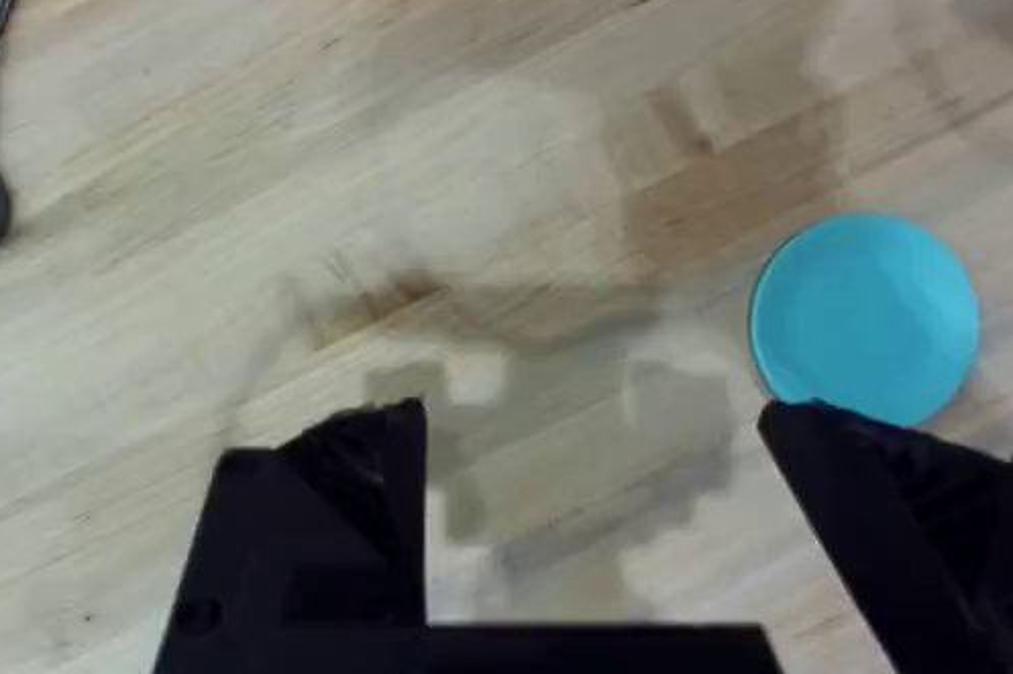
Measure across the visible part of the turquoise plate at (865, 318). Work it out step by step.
Real size: about 11.5 cm
Edge pixels: (753, 290), (977, 338)
Size in pixels = sqrt((977 - 753)^2 + (338 - 290)^2) = 229 px
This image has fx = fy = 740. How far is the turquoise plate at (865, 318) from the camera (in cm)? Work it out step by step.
Distance from the camera = focal length * real size / size in pixels = 740 * 11.5 / 229 = 37.2 cm
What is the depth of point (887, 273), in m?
0.385
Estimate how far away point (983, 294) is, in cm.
38.9
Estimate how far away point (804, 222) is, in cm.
39.3
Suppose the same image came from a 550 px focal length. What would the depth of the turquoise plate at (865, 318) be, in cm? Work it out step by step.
Distance from the camera = focal length * real size / size in pixels = 550 * 11.5 / 229 = 27.6 cm
